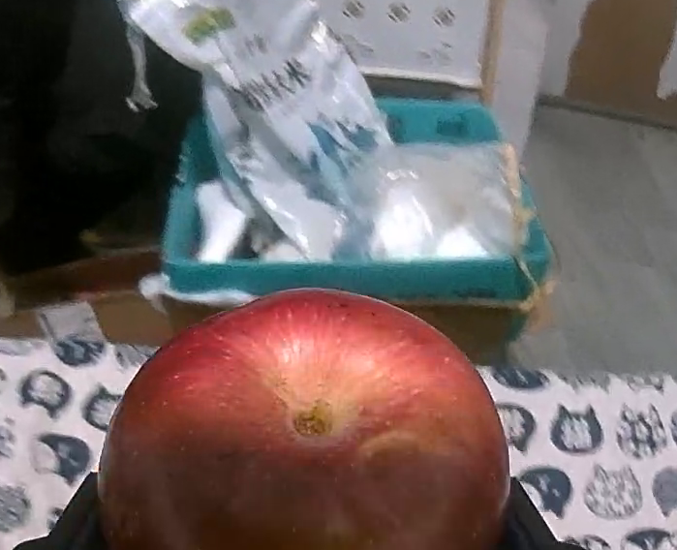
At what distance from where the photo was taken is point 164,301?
53.7 centimetres

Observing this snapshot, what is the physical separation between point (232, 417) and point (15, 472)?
1.001 feet

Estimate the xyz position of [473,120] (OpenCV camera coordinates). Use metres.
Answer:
(0.165, -0.191, 0.707)

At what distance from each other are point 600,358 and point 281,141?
26.59 inches

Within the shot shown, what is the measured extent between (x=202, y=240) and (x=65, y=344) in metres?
0.21

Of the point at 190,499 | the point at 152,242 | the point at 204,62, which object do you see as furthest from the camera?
the point at 152,242

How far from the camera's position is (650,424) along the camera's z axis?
368mm

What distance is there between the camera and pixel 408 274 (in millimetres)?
518

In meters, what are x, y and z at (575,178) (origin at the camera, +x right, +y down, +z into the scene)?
(0.559, -0.235, 1.326)

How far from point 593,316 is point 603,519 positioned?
0.73m

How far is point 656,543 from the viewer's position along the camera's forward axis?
319mm

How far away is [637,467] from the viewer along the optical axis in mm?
353

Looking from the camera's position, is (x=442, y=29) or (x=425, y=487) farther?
(x=442, y=29)

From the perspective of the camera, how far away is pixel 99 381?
0.38m

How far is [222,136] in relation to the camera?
21.46 inches

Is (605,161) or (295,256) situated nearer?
(295,256)

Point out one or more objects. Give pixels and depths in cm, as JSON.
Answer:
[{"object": "bench", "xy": [665, 530], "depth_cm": 32.5}, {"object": "red apple", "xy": [304, 481], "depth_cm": 8.1}]

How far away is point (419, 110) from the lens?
0.70 meters
